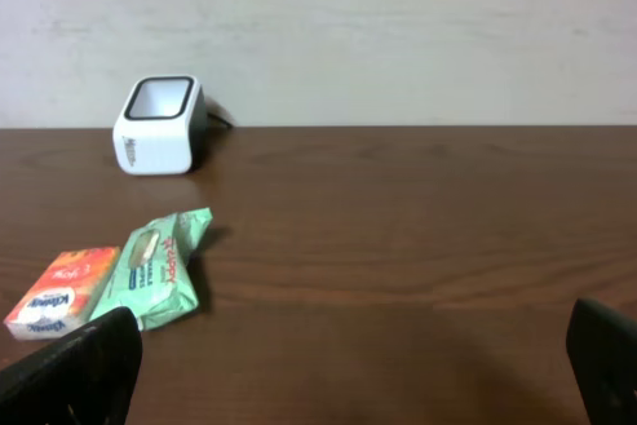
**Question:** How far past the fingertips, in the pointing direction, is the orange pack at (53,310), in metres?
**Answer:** around 0.148 metres

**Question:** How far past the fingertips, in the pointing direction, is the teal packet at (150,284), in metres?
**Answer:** around 0.165 metres

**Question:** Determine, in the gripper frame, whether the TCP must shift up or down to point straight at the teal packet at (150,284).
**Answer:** down

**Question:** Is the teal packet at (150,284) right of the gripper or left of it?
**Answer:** left

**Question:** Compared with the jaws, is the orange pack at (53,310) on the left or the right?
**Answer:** left

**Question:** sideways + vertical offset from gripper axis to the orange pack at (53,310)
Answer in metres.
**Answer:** left 0.198 metres / down 0.119 metres

